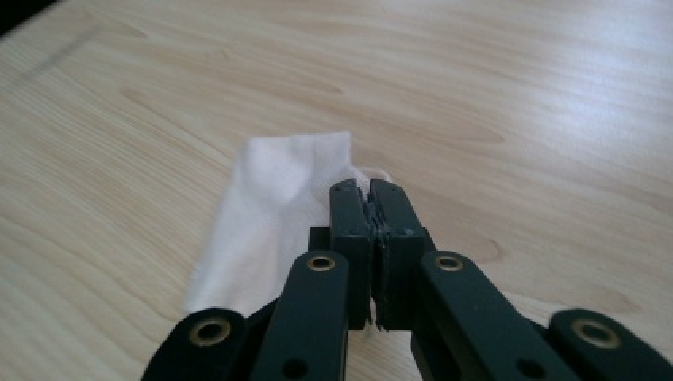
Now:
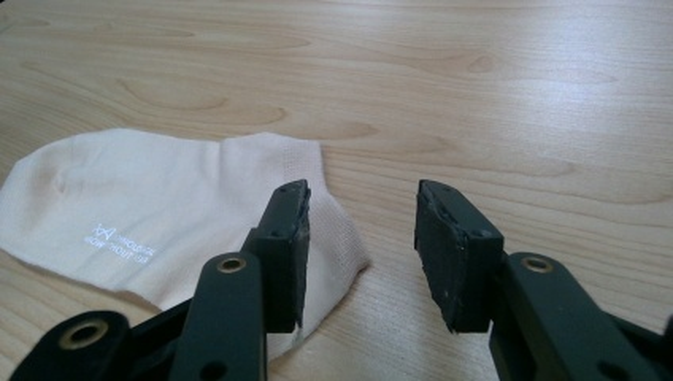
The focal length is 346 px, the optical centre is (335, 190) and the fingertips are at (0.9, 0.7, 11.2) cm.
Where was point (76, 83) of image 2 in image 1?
[200, 136]
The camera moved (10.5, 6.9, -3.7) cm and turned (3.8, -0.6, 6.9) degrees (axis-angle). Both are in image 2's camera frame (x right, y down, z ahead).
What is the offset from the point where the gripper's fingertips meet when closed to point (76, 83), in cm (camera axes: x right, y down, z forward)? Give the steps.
In image 1: (200, 136)
Lens distortion: small
Without the rotation = (200, 136) rotated by (-3.8, 0.6, -6.9) degrees = (201, 176)
Shift in x = 201 − 76 = 125 px
Pixels from centre = 201 − 335 = -134 px
Depth = (focal length × move right − pixels from centre × move ahead) / shift = (346 × 10.5 − (-134) × (-3.7)) / 125 = (3633 − 495.8) / 125 = 3137.2 / 125 = 25.1 cm
Right of the camera ≈ -19.0 cm
Down from the camera ≈ -7.8 cm
From the fingertips = (right, down, depth) − fingertips = (-19.0, -7.8, 25.1) − (0.9, 0.7, 11.2) = (-19.9, -8.5, 13.9) cm
Between the fingers? no
